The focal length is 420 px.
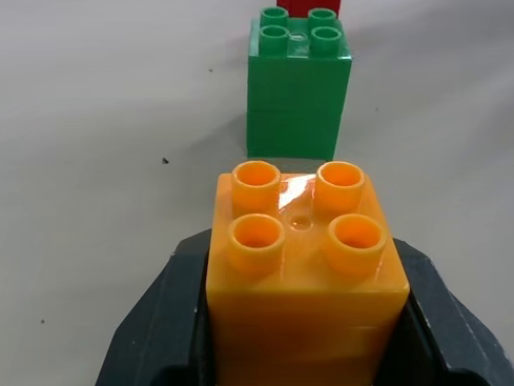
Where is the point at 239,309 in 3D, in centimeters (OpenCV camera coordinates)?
(-0.3, 1.9, 6.6)

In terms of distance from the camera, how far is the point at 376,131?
0.17m

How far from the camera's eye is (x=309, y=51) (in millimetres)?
137

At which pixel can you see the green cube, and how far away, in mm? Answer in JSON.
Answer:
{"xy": [298, 84], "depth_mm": 138}

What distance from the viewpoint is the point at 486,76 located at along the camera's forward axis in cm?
20.4

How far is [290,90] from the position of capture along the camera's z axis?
0.14m

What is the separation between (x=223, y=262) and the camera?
0.227 feet

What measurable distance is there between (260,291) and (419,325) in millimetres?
25

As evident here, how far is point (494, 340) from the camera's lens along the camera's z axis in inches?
2.35

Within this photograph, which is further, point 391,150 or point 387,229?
point 391,150

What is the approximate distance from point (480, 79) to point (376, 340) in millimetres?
179

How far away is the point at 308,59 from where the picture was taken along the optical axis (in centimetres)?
13.3

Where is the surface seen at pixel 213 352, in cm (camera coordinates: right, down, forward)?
(-0.8, 2.8, 7.2)

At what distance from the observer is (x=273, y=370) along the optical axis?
74 millimetres

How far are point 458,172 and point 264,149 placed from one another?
7.2 centimetres

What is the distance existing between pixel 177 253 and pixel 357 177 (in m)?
0.04

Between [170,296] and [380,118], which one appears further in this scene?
[380,118]

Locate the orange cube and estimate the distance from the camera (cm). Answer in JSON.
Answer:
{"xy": [305, 280], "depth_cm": 6.5}
